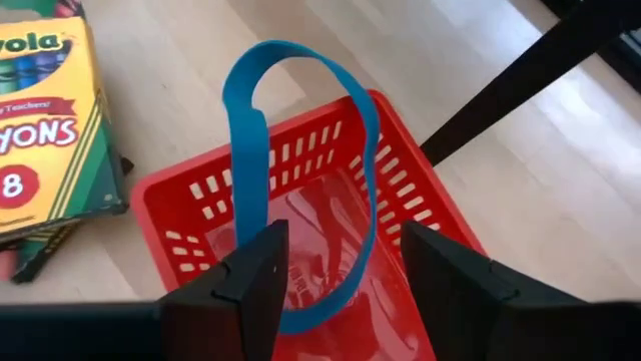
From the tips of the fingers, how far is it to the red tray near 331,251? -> 7.8 centimetres
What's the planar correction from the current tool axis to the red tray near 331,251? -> left: 0.4 centimetres and down: 4.7 centimetres
